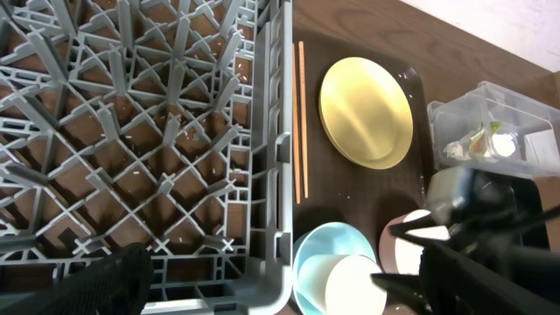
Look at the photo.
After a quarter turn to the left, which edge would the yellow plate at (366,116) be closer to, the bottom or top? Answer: top
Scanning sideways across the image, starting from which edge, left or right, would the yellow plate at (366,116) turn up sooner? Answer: right
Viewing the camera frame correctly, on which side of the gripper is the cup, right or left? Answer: right
